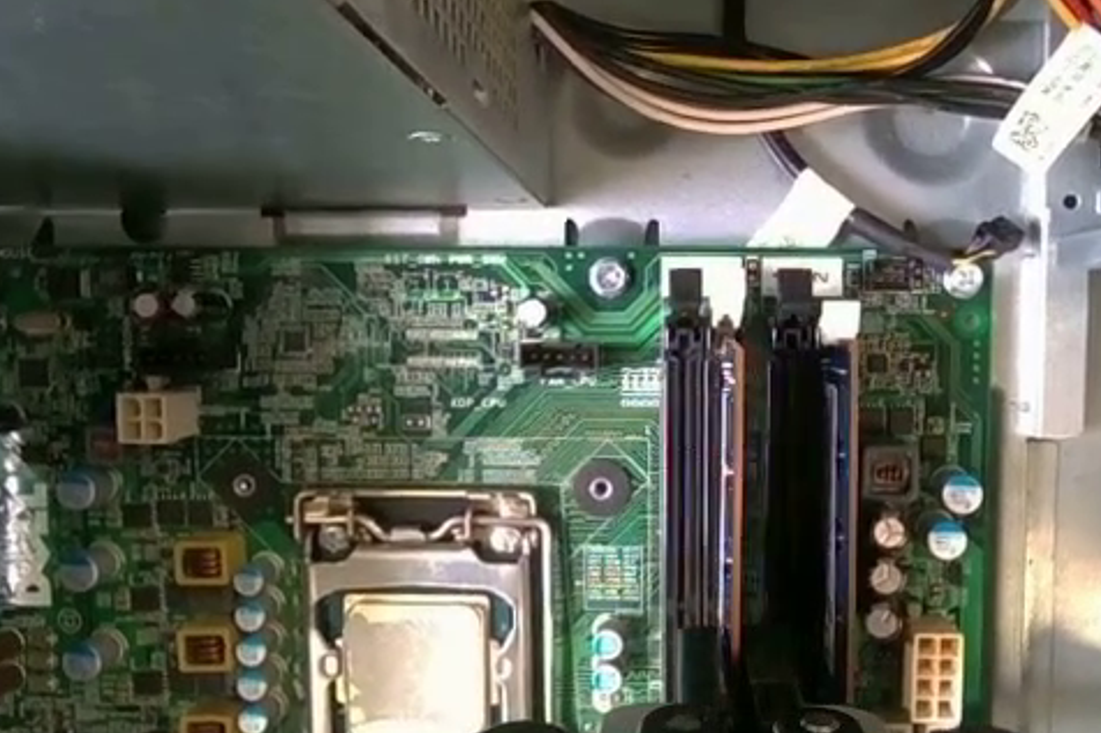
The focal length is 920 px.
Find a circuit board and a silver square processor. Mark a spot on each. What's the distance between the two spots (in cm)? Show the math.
Circuit board: pixel (183, 449), depth: about 19.1 cm
Silver square processor: pixel (415, 648), depth: about 18.8 cm
Offset in the image plane: about 6.4 cm
Depth offset = 19.1 - 18.8 = 0.3 cm
Straight-line distance = sqrt(offset in the image plane^2 + depth offset^2) = sqrt(6.4^2 + 0.3^2) = 6.4 cm
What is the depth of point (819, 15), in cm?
19.3
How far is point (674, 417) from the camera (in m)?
0.16
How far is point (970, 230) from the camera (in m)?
0.20
